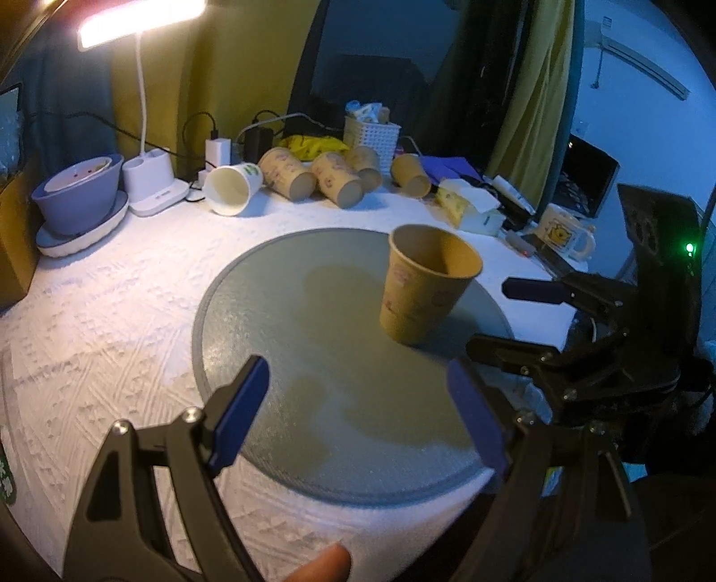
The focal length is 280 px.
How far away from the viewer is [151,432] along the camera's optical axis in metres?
0.062

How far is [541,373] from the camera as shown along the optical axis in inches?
5.80

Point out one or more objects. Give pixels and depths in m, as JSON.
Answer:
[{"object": "brown paper cup", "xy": [425, 287], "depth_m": 0.182}, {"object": "round grey mat", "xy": [313, 358], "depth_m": 0.205}]

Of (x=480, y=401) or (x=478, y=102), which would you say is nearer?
(x=480, y=401)

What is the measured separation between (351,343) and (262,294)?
94 millimetres

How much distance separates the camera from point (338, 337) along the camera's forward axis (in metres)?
0.226

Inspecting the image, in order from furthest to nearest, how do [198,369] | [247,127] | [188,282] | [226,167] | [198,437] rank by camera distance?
[247,127], [226,167], [188,282], [198,369], [198,437]

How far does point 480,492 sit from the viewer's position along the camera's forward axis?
14.3 cm

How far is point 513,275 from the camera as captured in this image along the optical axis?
1.223ft

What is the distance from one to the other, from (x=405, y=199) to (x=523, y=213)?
28.3 centimetres

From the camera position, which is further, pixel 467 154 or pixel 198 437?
pixel 467 154

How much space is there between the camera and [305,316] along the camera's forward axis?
23.6 centimetres

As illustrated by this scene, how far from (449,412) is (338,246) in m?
0.224

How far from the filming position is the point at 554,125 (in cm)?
80.0

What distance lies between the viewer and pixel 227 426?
2.82 inches

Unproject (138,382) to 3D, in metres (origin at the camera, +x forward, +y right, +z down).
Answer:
(0.149, -0.163, 0.069)

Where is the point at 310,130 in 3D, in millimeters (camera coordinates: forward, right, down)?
(542, -101, -366)

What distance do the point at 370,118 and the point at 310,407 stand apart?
1.856 ft
